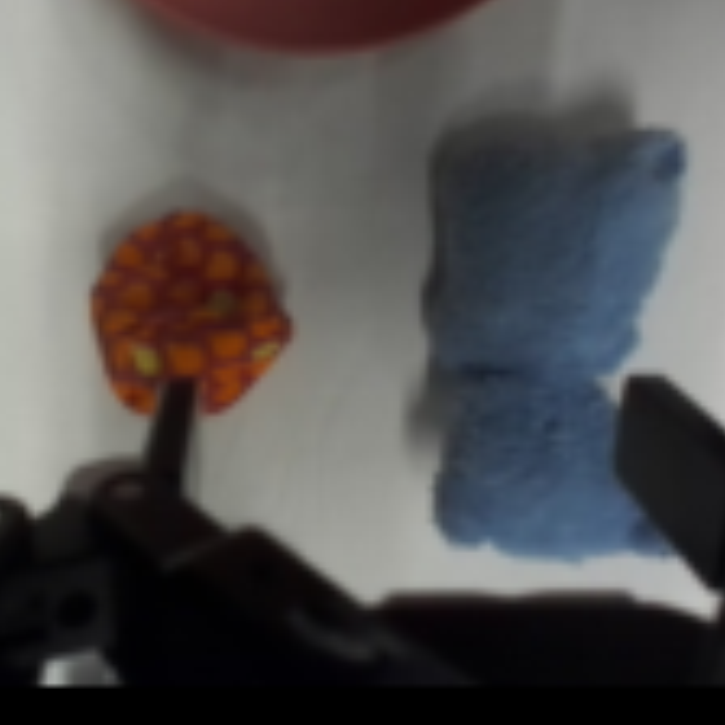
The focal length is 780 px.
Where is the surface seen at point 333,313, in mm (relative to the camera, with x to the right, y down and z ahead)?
(-12, -19, 307)

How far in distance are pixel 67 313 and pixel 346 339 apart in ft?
0.36

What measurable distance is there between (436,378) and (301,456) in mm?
64

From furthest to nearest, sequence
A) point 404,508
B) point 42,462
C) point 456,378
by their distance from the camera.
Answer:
point 404,508, point 42,462, point 456,378

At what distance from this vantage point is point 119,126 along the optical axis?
0.888 feet

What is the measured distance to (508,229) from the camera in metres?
0.26

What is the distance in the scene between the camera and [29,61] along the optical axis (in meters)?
0.26

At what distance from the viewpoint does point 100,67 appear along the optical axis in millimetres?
263

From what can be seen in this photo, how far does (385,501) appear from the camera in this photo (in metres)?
0.34

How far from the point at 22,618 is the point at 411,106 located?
0.23 m

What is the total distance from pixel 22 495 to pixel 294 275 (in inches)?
5.76

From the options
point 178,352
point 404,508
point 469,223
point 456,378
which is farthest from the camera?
point 404,508

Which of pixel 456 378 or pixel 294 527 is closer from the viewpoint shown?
pixel 456 378

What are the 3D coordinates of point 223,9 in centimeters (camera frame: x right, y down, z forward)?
(-4.1, -10.6, 22.2)

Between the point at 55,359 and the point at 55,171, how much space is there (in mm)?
74

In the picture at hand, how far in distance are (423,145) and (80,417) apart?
17.2 centimetres

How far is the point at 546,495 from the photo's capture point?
10.50 inches

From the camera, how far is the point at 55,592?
99 mm

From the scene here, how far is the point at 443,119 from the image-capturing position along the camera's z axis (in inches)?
11.25

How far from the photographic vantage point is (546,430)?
267 millimetres

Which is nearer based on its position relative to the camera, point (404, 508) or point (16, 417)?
point (16, 417)

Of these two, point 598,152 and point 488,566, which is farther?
point 488,566

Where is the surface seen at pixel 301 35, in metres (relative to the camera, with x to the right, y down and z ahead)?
(-0.018, -0.096, 0.221)
